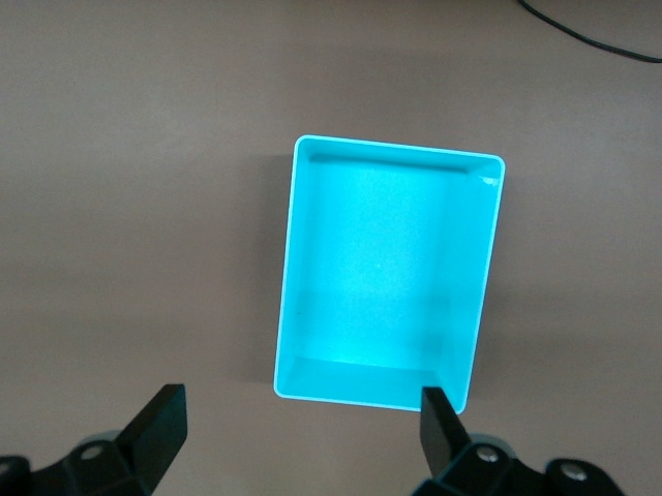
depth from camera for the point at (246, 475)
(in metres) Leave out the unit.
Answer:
0.621
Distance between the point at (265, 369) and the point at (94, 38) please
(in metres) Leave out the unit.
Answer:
0.513
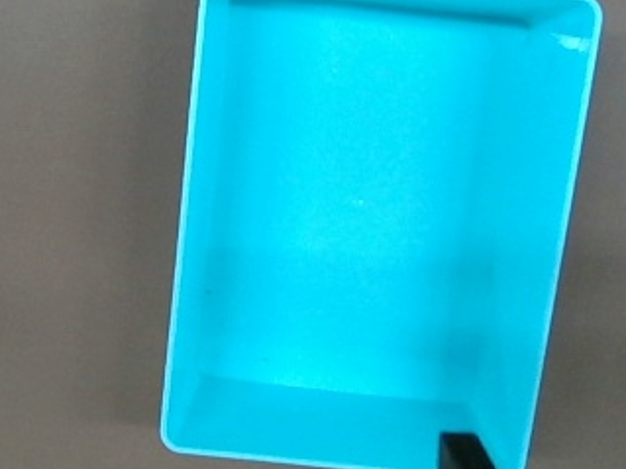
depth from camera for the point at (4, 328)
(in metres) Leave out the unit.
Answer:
0.583
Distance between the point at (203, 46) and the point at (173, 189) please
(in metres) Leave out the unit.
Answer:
0.146
